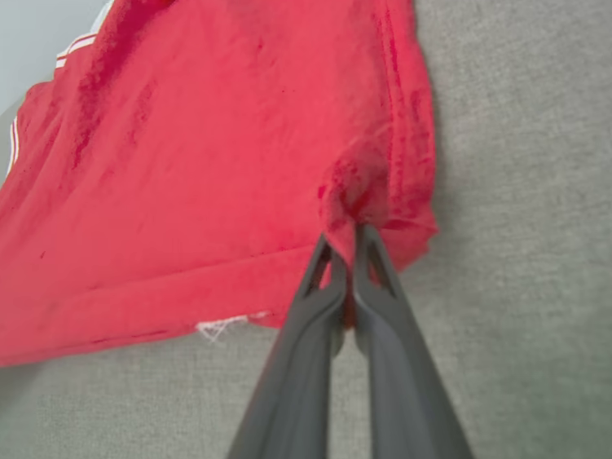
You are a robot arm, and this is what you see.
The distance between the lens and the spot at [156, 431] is 20.0 cm.
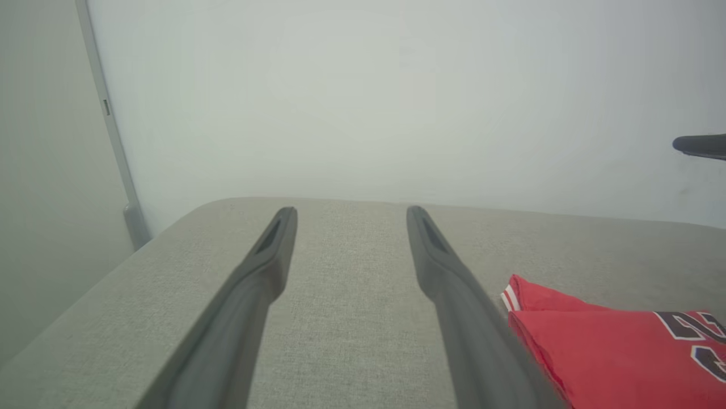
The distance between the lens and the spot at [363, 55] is 59.9 cm.
